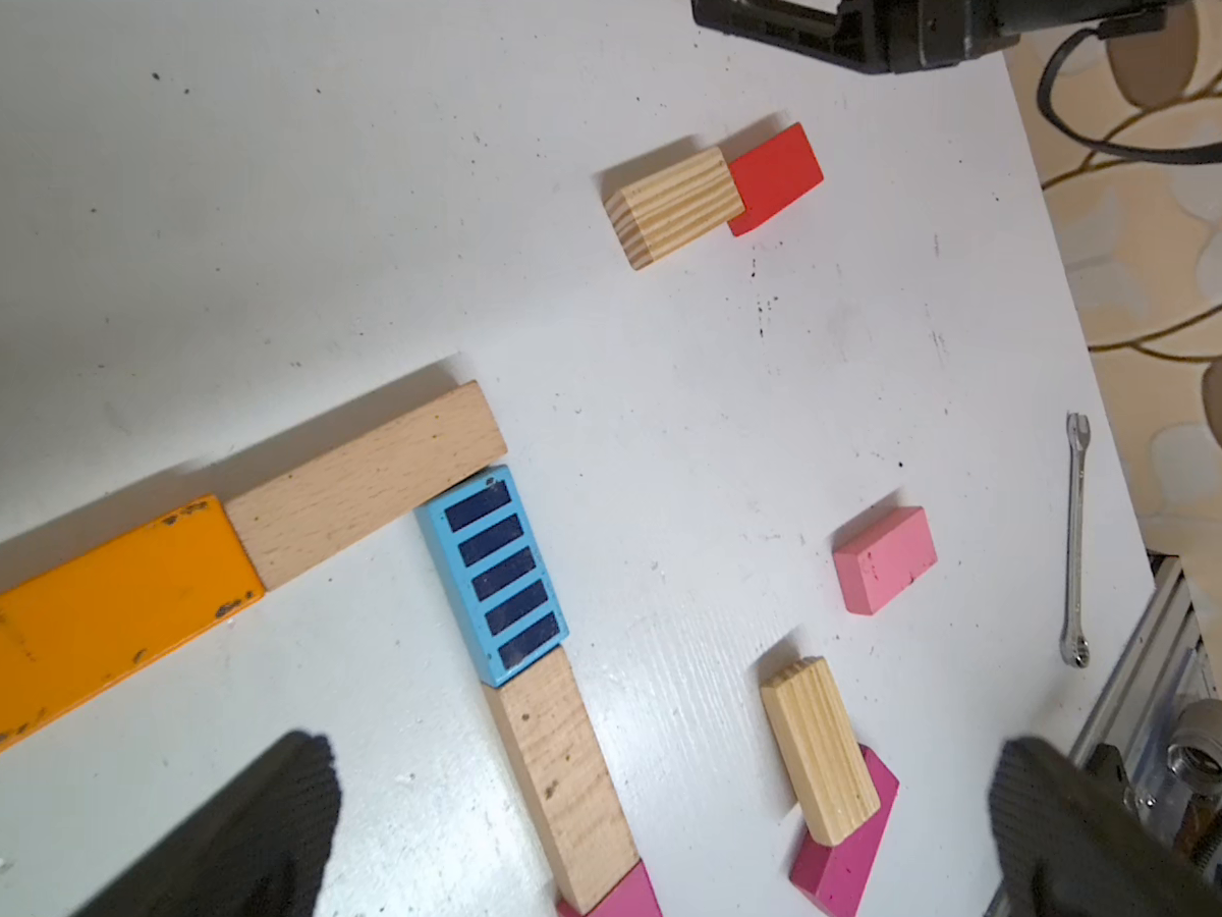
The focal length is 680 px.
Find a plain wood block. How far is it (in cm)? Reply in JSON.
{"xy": [367, 483], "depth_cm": 19.2}
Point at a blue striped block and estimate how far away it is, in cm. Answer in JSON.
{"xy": [499, 572], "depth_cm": 21.2}
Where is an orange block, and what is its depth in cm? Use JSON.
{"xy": [84, 621], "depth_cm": 15.2}
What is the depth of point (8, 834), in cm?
15.0
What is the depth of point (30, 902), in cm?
15.1
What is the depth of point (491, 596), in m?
0.21
